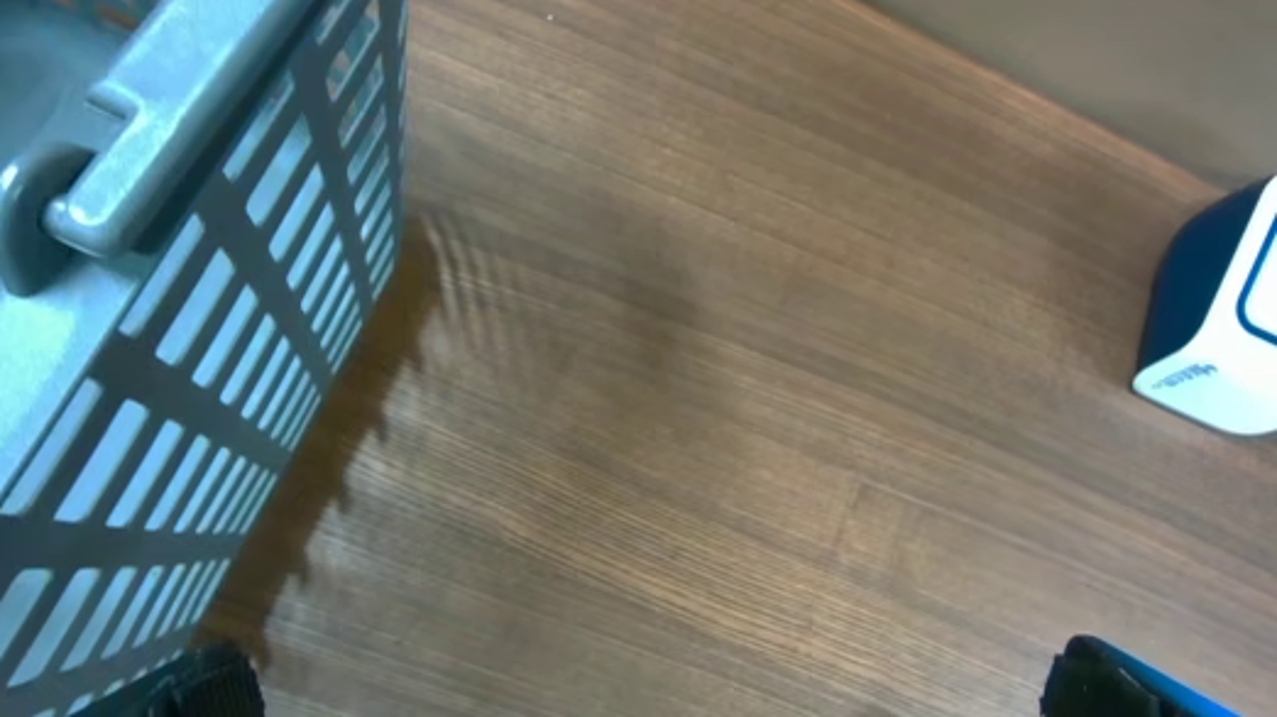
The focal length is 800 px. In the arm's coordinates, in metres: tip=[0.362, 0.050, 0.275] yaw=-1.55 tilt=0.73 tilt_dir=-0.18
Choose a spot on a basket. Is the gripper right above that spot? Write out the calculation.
Basket: pixel (194, 277)
Going straight down, the gripper lands at: (540, 624)
Error right in the picture ≈ -0.081 m
Error up in the picture ≈ 0.070 m
Picture right, in the arm's axes = (cos(yaw), sin(yaw)) = (cos(-1.55), sin(-1.55)) = (0.021, -1.000)
Picture up, in the arm's axes = (-sin(yaw), cos(yaw)) = (1.000, 0.021)
Move = error right * picture right + error up * picture up = -0.081 * (0.021, -1.000) + 0.070 * (1.000, 0.021) = (0.068, 0.082) m
New position = tip + move = (0.362, 0.050) + (0.068, 0.082) = (0.430, 0.132) m
Length of the move = sqrt(0.068^2 + 0.082^2) = 0.107 m
Lined up (within 0.02 m)? 0.107 >= 0.02, so no
